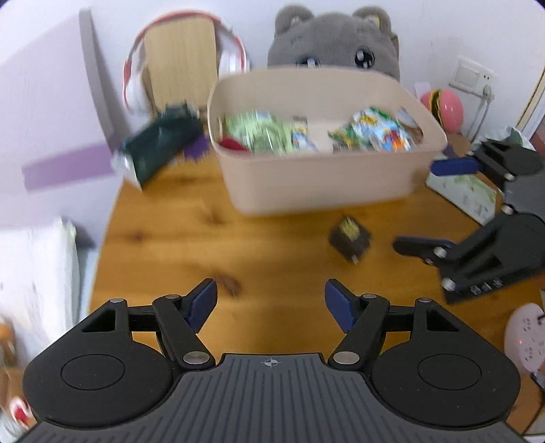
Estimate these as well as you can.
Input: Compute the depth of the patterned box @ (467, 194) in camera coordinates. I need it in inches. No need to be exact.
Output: about 14 in
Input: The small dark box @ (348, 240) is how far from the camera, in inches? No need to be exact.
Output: about 11 in
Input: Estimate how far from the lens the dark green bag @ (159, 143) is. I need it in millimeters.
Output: about 367 mm
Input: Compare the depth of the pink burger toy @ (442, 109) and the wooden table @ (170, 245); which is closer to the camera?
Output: the wooden table
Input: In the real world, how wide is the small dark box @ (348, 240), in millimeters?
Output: about 47 mm
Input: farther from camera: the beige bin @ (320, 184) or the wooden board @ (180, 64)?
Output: the wooden board
